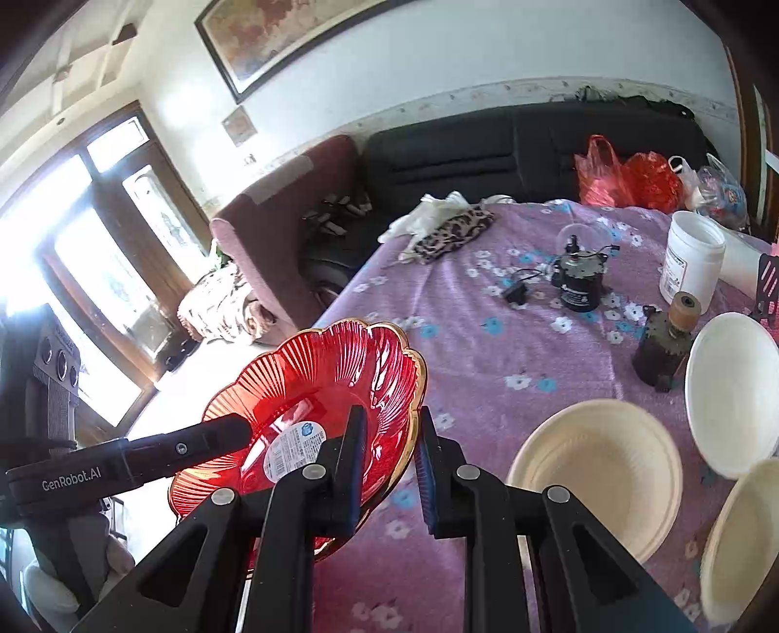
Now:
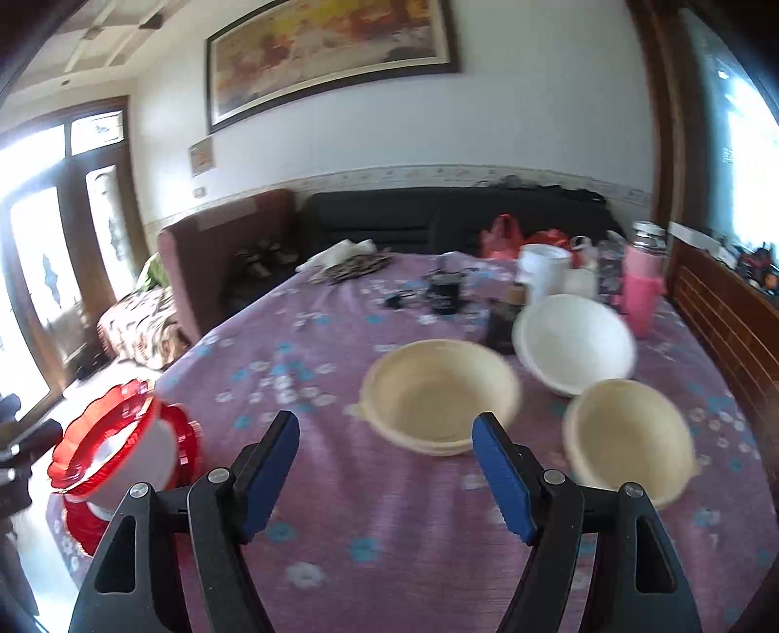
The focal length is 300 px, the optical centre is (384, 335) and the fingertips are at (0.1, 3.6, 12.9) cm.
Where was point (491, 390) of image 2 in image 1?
[653, 478]
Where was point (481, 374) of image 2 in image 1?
[643, 451]
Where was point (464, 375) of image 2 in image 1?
[624, 448]
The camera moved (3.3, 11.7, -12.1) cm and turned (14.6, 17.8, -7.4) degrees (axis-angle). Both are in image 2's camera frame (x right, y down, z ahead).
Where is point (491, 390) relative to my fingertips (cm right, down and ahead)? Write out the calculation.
In image 1: (653, 478)
Lens distortion: too large to triangulate
Depth ≈ 29.2 cm
Right of the camera ≈ 11.1 cm
Down from the camera ≈ 5.7 cm
From the fingertips = (right, down, depth) − fingertips = (11.1, 5.7, 29.2) − (0.1, 3.6, 12.9) = (11.0, 2.1, 16.3) cm
Between the fingers? no
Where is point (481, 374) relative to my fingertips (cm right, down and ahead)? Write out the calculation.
In image 1: (643, 451)
Lens distortion: too large to triangulate
Depth ≈ 30.6 cm
Right of the camera ≈ 10.4 cm
Down from the camera ≈ 4.2 cm
From the fingertips = (right, down, depth) − fingertips = (10.4, 4.2, 30.6) − (0.1, 3.6, 12.9) = (10.3, 0.6, 17.7) cm
Between the fingers? no
